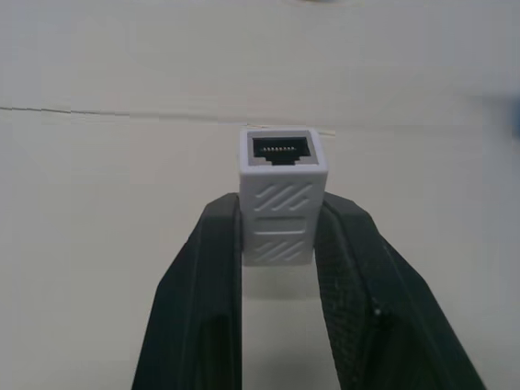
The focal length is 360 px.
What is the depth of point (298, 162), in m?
0.081
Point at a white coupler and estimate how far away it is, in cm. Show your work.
Location: (282, 189)
Endpoints: (239, 196), (322, 196)
Size in pixels = 322 - 239 = 83 px
Real size ≈ 1.9 cm
Depth = focal length · real size / size in pixels = 360 · 1.9 / 83 = 8.2 cm
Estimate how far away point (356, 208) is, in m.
0.083
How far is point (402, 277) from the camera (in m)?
0.063
